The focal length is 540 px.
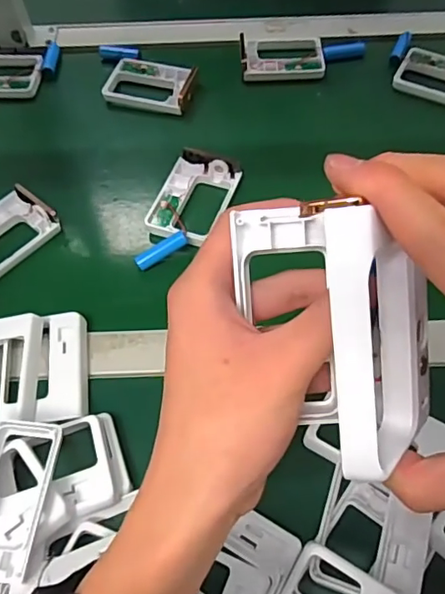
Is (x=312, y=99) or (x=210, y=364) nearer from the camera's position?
(x=210, y=364)

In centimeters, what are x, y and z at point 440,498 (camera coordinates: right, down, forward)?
(7.4, 6.8, 17.7)

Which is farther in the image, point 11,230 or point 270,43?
point 270,43

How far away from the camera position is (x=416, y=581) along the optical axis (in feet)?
1.063

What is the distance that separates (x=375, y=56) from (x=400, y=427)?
0.569m

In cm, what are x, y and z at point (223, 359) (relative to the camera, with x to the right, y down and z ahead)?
(0.0, 2.3, 19.9)

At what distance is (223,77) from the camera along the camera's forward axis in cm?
63.5

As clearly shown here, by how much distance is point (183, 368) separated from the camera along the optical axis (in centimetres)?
20.8

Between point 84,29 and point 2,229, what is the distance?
1.088 ft

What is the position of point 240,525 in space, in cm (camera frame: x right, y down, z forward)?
(1.3, 15.6, 36.2)

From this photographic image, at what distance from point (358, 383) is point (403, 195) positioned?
0.060m

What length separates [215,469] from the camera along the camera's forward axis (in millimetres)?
189

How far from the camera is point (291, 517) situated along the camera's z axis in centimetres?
36.2

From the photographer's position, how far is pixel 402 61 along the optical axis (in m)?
0.639

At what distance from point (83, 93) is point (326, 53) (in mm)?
292

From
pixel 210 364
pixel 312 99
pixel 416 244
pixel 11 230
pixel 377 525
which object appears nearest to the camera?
pixel 416 244

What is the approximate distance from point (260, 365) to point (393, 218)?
0.233 feet

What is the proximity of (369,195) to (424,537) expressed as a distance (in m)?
0.269

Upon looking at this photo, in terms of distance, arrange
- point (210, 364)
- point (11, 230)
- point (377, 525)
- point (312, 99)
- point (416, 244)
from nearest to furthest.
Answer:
point (416, 244), point (210, 364), point (377, 525), point (11, 230), point (312, 99)

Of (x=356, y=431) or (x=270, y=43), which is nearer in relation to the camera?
(x=356, y=431)

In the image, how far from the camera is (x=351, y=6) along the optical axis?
2.907ft

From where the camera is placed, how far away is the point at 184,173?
1.798 ft

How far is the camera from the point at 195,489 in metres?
0.189
